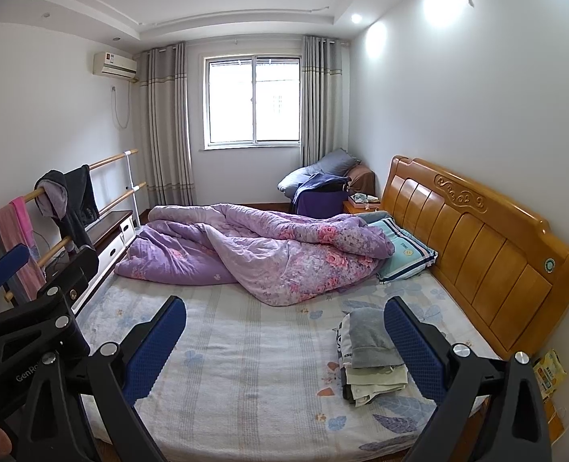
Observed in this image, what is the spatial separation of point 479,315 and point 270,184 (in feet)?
10.064

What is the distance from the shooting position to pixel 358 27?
2.120 meters

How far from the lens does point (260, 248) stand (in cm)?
135.1

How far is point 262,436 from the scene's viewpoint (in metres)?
0.565

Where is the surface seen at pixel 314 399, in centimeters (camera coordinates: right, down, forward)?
(10.3, 57.6, 69.8)

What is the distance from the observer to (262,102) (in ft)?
10.210

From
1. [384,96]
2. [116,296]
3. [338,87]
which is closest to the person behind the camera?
[116,296]

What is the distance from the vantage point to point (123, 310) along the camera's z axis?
100.4cm

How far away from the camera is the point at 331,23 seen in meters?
2.128

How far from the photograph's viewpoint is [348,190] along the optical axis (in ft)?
8.353

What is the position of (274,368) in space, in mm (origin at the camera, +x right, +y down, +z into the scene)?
(-38, 514, 824)

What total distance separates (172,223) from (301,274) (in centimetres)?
99.6

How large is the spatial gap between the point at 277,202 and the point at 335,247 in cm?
238.0

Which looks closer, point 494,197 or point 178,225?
point 494,197

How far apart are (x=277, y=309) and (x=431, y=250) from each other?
3.180ft

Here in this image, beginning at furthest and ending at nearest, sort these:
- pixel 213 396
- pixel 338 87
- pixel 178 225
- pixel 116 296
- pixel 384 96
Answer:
pixel 338 87, pixel 384 96, pixel 178 225, pixel 116 296, pixel 213 396

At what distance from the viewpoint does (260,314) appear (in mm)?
1097

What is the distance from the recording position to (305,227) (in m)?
1.407

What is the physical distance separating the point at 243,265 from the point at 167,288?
17.45 inches

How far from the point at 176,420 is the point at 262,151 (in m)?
3.254

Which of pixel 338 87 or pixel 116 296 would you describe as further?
pixel 338 87

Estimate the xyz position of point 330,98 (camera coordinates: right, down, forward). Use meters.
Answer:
(0.624, -1.801, 2.982)

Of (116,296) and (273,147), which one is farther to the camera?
(273,147)
